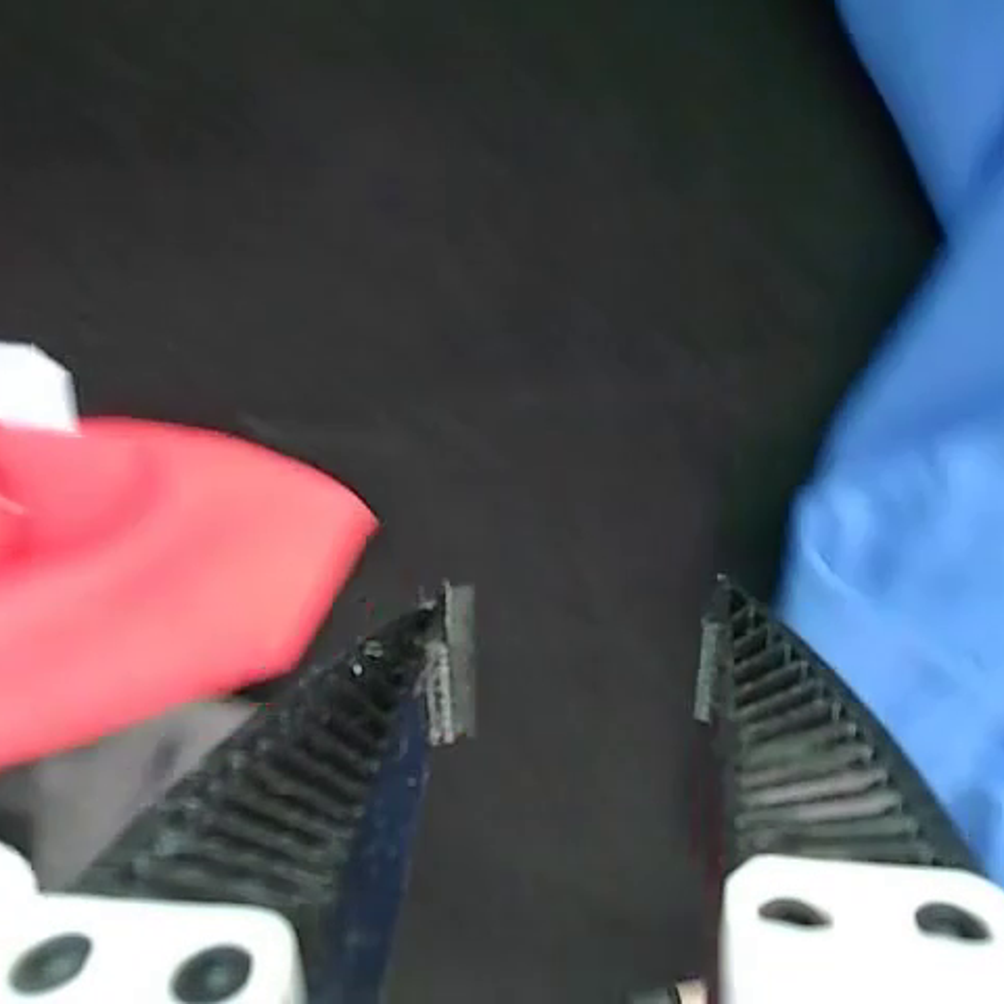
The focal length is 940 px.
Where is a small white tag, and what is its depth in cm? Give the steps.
Position in the image: (17, 381)
Edges: (15, 426), (24, 343)
Apparent size = sqrt((24 - 15)**2 + (426 - 343)**2) = 83 px
Real size ~ 1.8 cm
Distance from the camera = focal length * real size / apparent size = 940 * 1.8 / 83 = 20.4 cm
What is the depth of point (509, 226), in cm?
19.6
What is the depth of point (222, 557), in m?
0.20
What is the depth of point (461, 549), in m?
0.22
